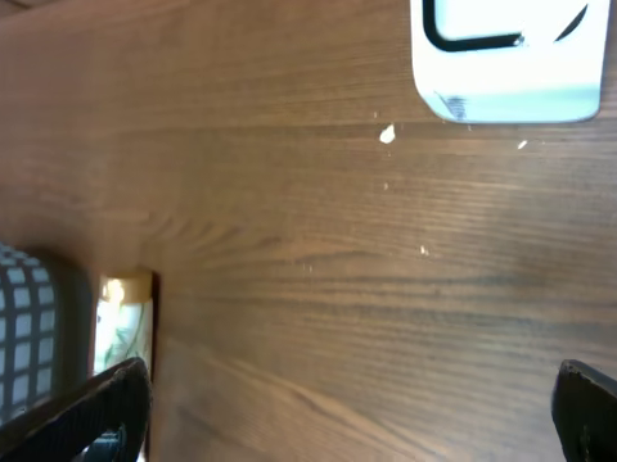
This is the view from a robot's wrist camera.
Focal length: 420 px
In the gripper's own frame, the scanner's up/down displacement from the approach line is 6.3 cm up.
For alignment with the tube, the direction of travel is left.
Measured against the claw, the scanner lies right.
